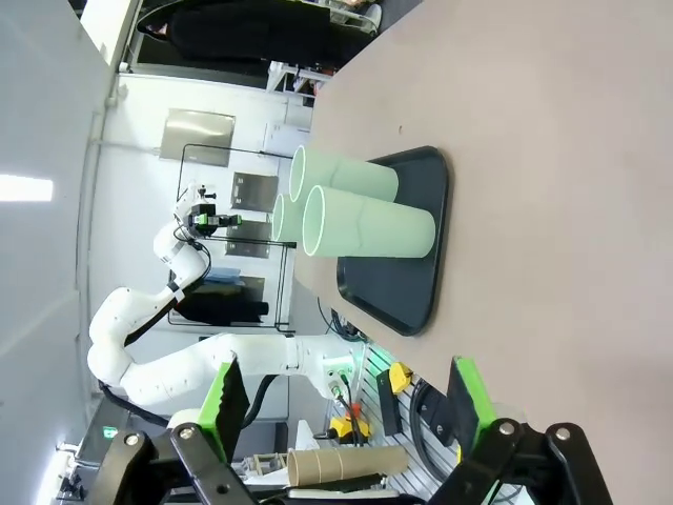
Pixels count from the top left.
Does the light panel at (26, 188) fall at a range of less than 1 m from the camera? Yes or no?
No.
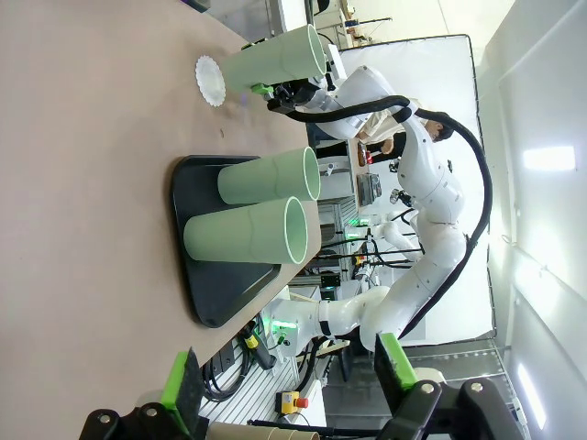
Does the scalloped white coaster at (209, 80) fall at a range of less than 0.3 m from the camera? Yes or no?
No.
